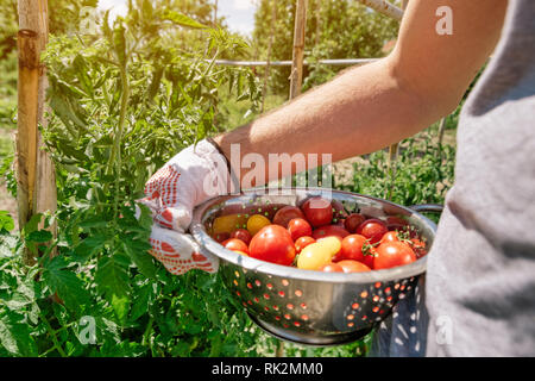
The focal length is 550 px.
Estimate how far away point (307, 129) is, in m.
0.694
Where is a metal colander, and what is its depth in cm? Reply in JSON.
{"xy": [307, 288], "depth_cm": 55.4}
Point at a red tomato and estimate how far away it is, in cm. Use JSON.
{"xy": [272, 245], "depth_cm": 67.6}
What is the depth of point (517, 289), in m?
0.447
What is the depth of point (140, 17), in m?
0.490
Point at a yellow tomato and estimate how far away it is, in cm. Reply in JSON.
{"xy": [319, 254], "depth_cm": 66.4}
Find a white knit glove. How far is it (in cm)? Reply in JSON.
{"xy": [181, 203], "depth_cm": 65.5}
